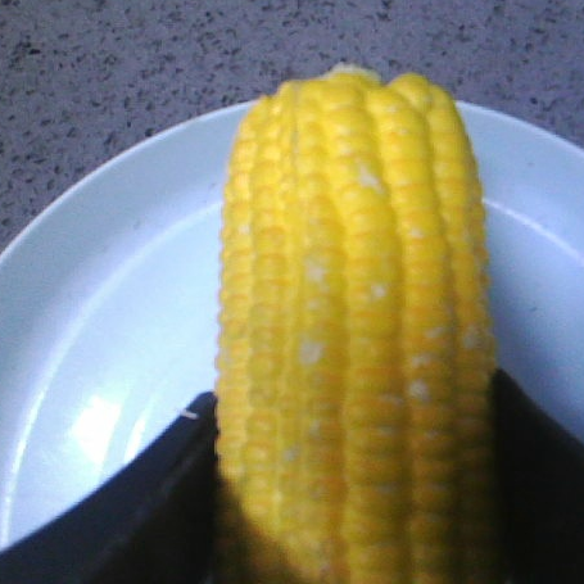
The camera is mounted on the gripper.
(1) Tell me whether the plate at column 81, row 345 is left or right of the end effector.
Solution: Left, I think.
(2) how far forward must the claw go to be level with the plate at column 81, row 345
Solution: Close to 0.035 m.
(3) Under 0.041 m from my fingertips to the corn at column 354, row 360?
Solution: yes
